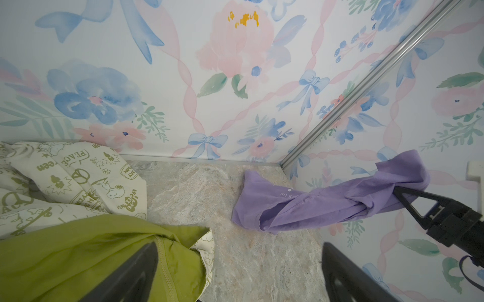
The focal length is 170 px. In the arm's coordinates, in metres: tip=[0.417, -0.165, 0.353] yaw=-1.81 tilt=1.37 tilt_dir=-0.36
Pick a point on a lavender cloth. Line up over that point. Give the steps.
Lavender cloth: at (305, 208)
Spot straight below the gripper: below the image
Error right in the image ≈ 0.273 m
Error up in the image ≈ 0.197 m
Image right, in the arm's axes = (cos(yaw), sin(yaw)) = (cos(-1.81), sin(-1.81)) = (-0.237, -0.972)
Image up, in the arm's axes = (-sin(yaw), cos(yaw)) = (0.972, -0.237)
Move = error right × image right + error up × image up = 0.273 × (-0.237, -0.972) + 0.197 × (0.972, -0.237) = (0.127, -0.312) m
Goal = tip + move = (0.417, -0.165) + (0.127, -0.312) = (0.544, -0.477) m
Distance to move = √(0.127² + (-0.312)²) = 0.337 m
Lined up already (within 0.02 m)? 0.337 ≥ 0.02, so no
